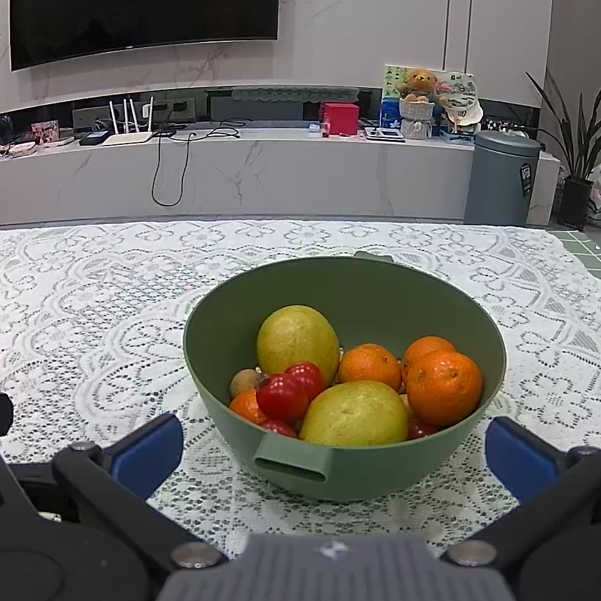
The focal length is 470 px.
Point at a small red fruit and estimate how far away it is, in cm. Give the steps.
Pixel: (281, 399)
Edge pixels: (257, 390), (307, 404)
Size in the image = sqrt((307 - 257)**2 + (404 - 390)**2) = 52 px
True size ~ 3.0 cm
Depth = focal length * true size / size in the image = 470 * 3.0 / 52 = 27.1 cm
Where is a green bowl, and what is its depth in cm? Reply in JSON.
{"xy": [375, 300], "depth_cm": 36.3}
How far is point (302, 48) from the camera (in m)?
1.71
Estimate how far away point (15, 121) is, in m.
1.78
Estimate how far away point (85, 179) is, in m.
1.66
